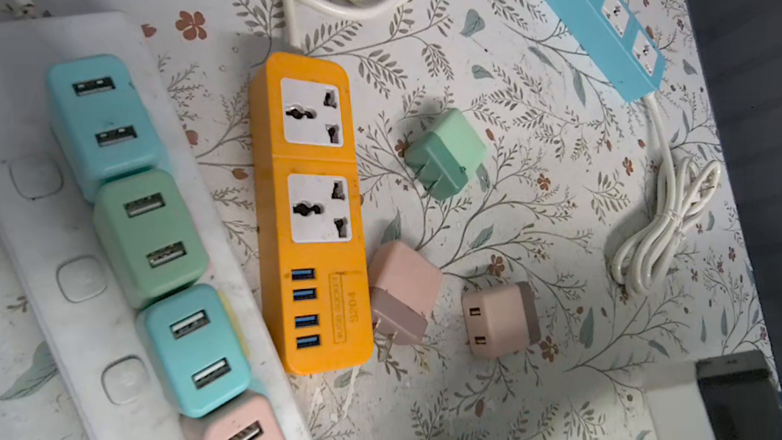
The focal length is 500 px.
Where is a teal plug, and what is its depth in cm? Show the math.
Location: (449, 149)
Edge pixels: (422, 183), (474, 128)
Apparent span = √((474 − 422)² + (183 − 128)²) = 76 px
Actual span ≈ 5.1 cm
Distance from the camera = focal length × actual span / apparent span = 500 × 5.1 / 76 = 33.6 cm
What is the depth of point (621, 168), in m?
0.479
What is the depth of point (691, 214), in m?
0.490
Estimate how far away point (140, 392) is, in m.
0.200
